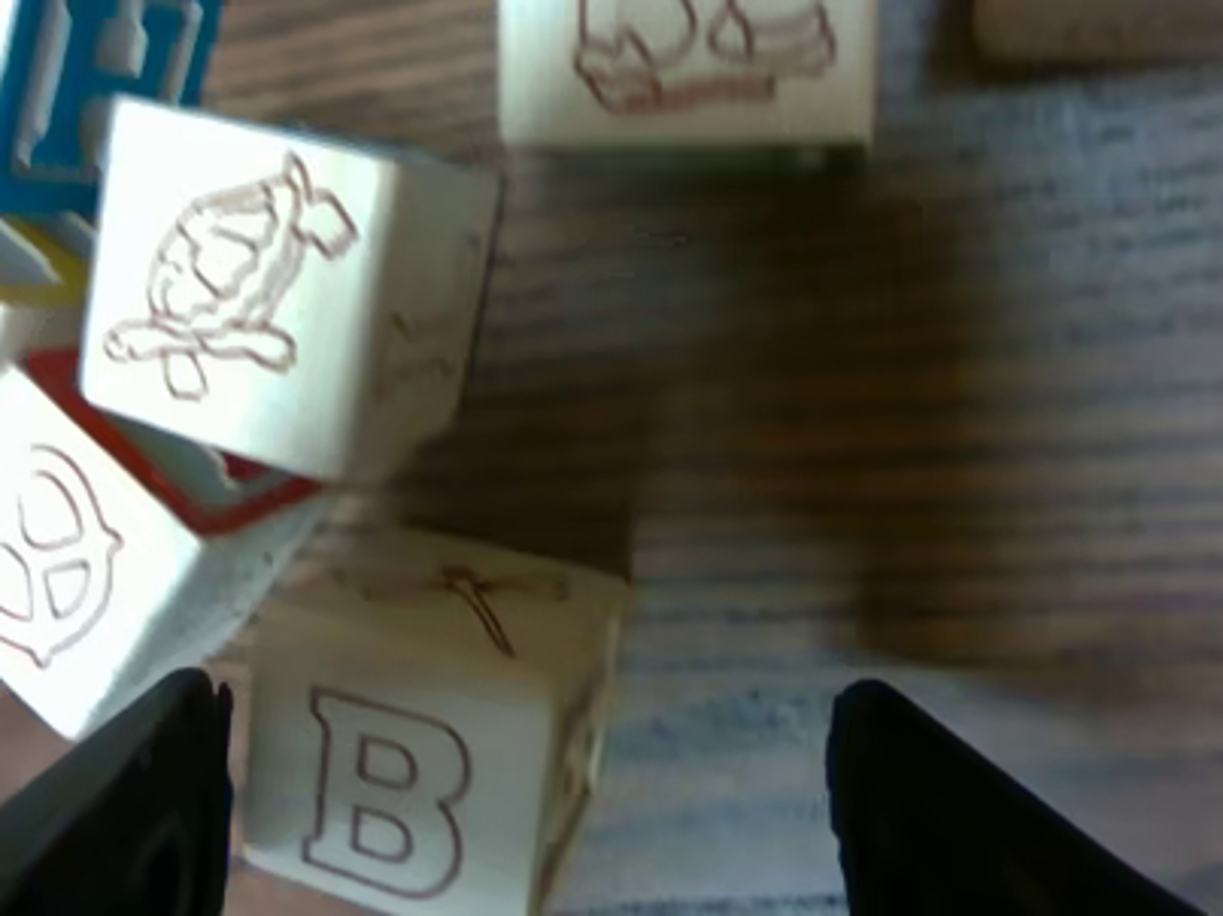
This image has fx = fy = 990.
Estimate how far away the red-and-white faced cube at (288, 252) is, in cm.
9.4
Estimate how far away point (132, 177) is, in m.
0.092
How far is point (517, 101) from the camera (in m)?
0.081
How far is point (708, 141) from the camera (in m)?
0.077
